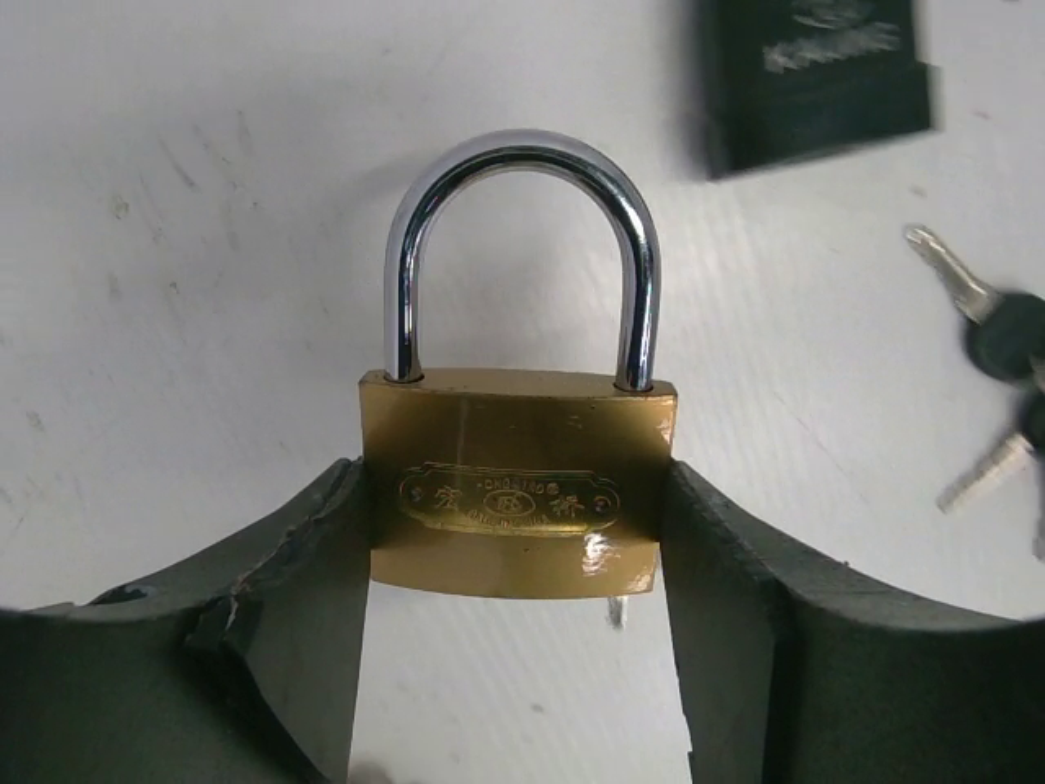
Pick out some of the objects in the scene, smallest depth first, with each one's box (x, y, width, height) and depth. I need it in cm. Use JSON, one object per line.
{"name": "dark green box", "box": [699, 0, 235, 178], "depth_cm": 15.5}
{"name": "key with black head", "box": [906, 225, 139, 157], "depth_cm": 19.6}

